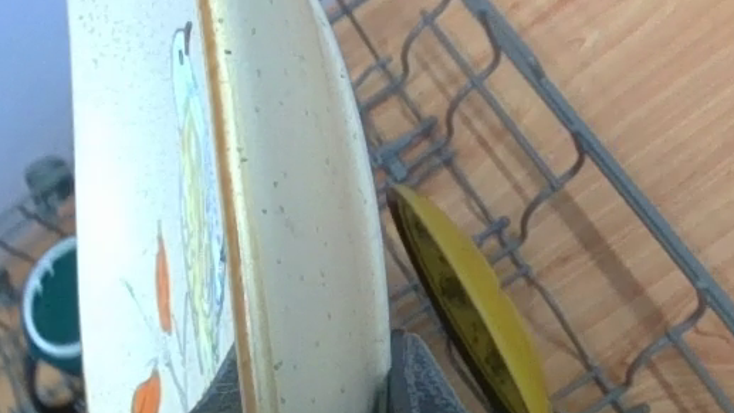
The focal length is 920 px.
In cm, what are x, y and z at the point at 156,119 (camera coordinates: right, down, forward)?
(-5.1, -2.1, 22.3)

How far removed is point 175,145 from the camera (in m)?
0.218

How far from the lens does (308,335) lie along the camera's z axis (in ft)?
0.340

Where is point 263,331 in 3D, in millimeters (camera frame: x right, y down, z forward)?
(-11, 13, 97)

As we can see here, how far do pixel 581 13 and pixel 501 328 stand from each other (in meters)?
0.277

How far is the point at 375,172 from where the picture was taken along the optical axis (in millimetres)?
589

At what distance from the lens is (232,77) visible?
10.3 cm

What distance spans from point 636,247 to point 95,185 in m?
0.340

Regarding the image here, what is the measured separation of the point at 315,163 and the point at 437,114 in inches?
19.06

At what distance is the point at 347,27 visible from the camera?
64.6cm

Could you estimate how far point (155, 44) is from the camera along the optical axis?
215 millimetres

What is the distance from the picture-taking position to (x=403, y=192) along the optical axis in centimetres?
41.3

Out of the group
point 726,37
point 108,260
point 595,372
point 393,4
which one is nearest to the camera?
point 108,260

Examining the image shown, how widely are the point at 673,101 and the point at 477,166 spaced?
11.9 cm

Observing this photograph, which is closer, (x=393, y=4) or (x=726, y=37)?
(x=726, y=37)

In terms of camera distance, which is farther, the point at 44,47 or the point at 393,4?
the point at 393,4

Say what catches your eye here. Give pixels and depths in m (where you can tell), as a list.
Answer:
- cream bowl (222, 146)
- dark green mug (56, 315): 0.517 m

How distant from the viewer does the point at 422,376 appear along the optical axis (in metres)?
0.118
